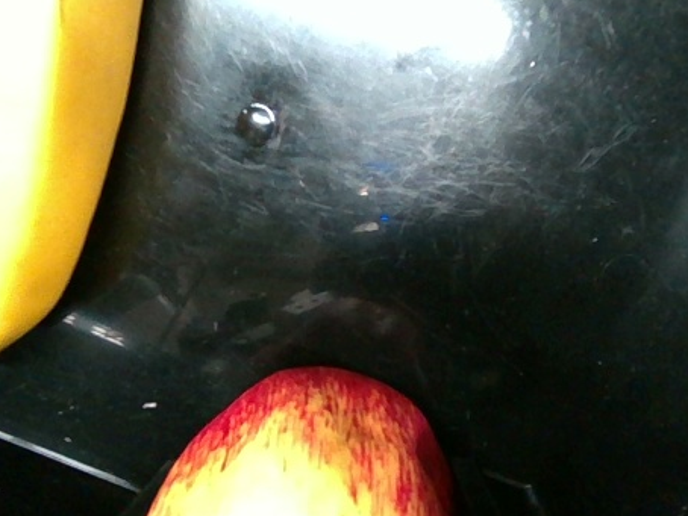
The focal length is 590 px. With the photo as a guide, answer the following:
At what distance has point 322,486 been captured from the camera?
0.100m

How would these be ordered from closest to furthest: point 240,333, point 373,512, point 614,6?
point 373,512
point 614,6
point 240,333

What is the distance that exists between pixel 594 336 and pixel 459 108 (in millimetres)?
68

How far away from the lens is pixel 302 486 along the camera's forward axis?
100mm

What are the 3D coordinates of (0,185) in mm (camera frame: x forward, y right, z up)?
(120, -69, 15)

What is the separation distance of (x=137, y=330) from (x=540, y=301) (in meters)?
0.106

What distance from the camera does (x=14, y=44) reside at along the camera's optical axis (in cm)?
10.9

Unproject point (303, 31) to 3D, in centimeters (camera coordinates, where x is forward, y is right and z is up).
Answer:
(13.9, -0.9, 5.4)

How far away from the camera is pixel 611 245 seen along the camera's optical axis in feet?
0.470

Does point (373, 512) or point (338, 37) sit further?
point (338, 37)

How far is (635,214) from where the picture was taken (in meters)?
0.141

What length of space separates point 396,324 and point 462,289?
0.019 metres

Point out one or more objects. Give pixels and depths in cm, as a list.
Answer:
- apple (303, 497): 9.9 cm

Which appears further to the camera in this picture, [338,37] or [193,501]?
[338,37]

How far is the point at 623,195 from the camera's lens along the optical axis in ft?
0.462

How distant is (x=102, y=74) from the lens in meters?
0.124

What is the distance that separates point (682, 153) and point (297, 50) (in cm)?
9.5

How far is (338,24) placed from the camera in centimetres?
13.8
